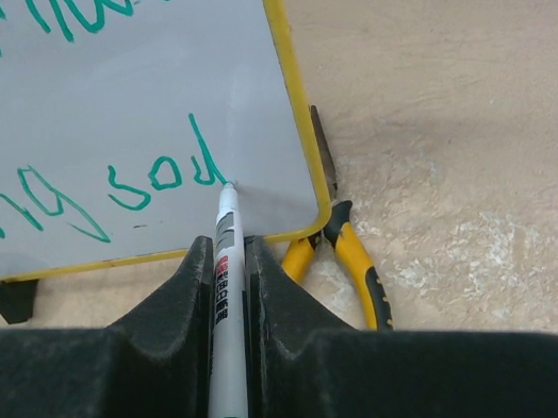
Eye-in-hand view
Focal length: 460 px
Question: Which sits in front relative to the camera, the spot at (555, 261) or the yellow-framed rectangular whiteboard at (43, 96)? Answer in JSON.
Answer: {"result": "yellow-framed rectangular whiteboard at (43, 96)"}

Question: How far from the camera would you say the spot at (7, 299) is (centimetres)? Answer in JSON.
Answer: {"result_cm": 25.6}

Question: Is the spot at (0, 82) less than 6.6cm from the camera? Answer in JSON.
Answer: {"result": false}

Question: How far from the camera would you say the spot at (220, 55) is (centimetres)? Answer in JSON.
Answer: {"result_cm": 15.9}

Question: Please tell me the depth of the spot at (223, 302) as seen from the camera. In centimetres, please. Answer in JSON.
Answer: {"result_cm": 11.6}

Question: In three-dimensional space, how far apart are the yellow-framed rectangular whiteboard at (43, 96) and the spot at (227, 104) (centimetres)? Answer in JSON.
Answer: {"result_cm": 7.1}

